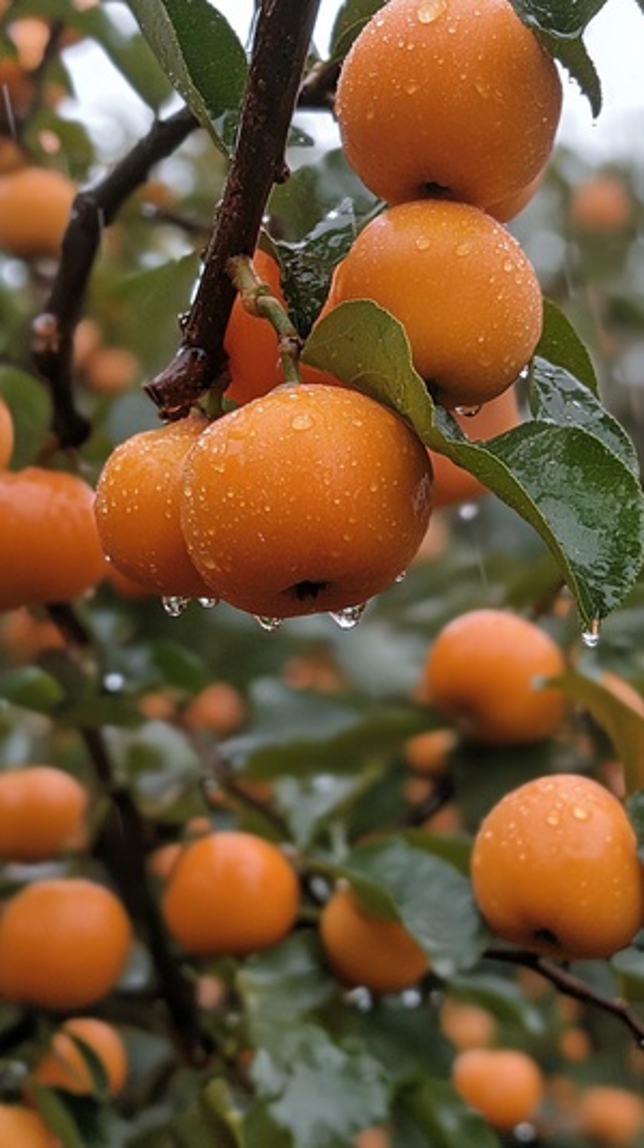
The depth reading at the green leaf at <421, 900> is 77.5 cm.
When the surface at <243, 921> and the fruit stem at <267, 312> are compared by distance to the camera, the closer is the fruit stem at <267, 312>.
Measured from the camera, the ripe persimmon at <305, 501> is 51.8 cm away.
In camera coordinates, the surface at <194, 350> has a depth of 55.7 cm.
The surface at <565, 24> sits 54.5 cm from the camera.
